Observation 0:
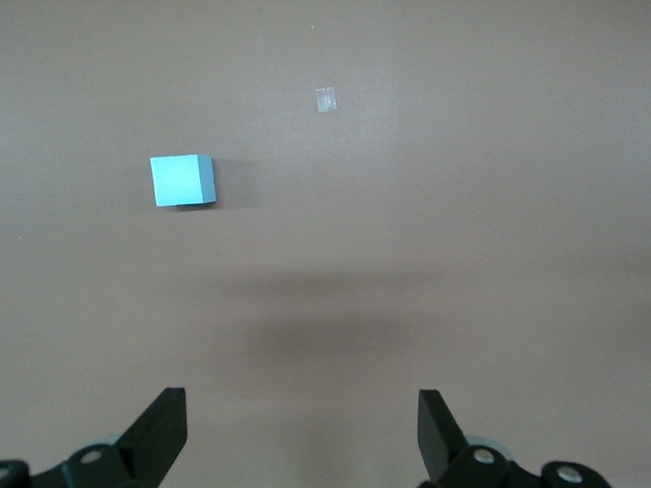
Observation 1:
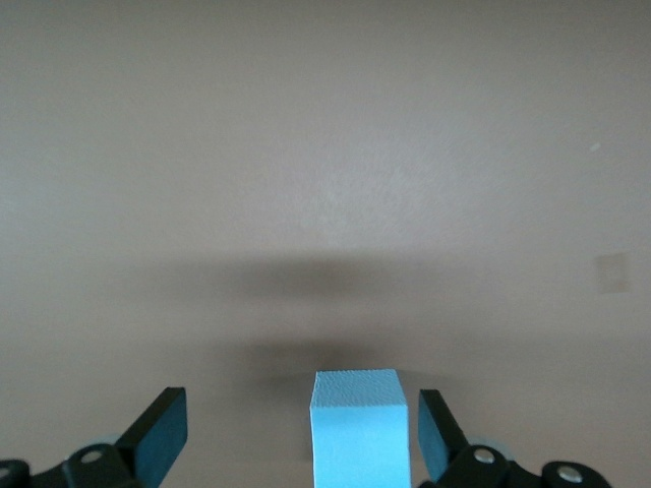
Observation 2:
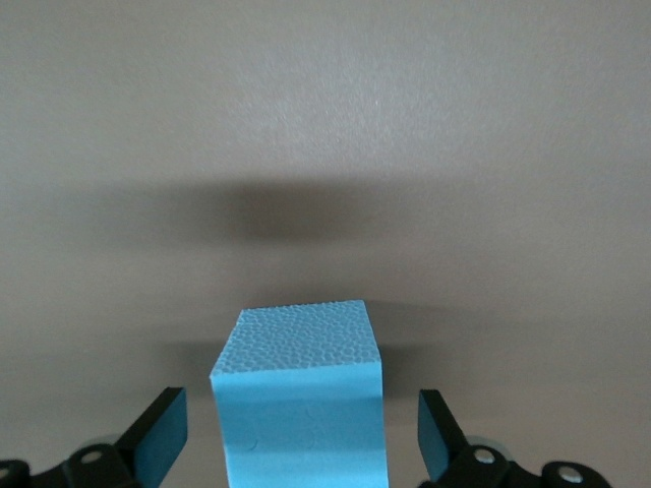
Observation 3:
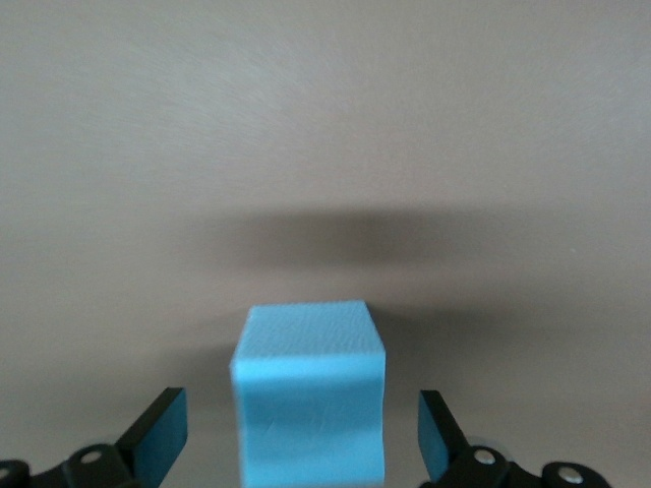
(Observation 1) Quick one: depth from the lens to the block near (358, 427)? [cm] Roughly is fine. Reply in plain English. The range from the camera to the block near (358, 427) is 24 cm.
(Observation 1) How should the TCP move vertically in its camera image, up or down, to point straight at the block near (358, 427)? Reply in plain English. The gripper, to aim squarely at the block near (358, 427), must move in the image down.
